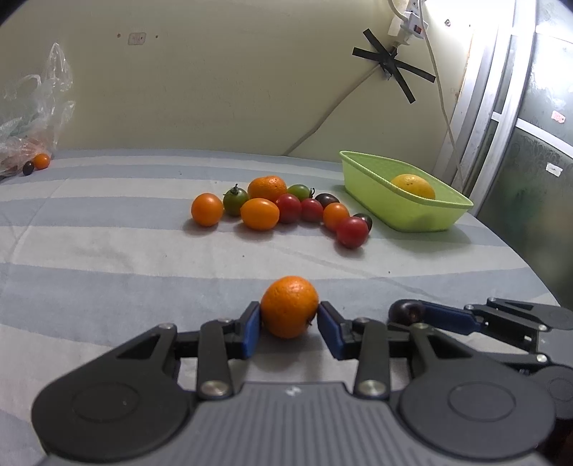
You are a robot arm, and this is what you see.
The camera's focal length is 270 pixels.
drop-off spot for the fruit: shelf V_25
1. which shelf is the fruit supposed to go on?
shelf V_25
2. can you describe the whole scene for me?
a light grey striped table stretches back to a plain beige wall, with dark glass and metal framing on the right. orange, red and green fruit sit in a cluster toward the back beside a green bowl that has something orange in it. in the foreground there's an orange fruit near black gripper fingers, with more black robot hardware on the right.
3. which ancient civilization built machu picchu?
the inca
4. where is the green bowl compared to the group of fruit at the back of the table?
to the right of it
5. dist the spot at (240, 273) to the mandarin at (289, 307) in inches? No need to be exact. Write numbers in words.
three inches
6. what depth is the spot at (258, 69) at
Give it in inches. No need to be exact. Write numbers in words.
sixteen inches
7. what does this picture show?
a robot gripper's view of a light tabletop with a round orange fruit up close, a cluster of colorful fruit further back and a green bowl near the far edge.
